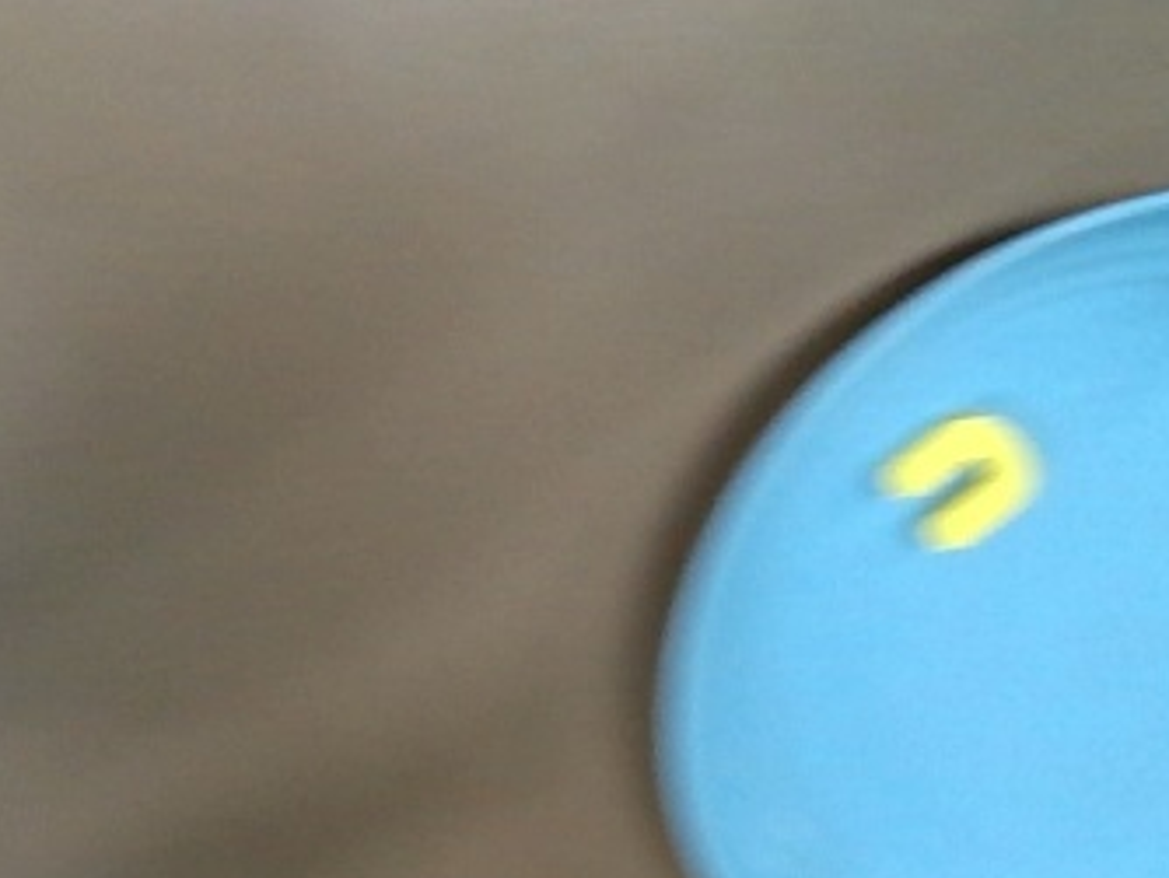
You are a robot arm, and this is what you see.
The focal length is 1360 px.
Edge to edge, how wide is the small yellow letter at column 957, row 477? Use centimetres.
2.2 cm
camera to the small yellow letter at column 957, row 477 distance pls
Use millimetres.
271 mm
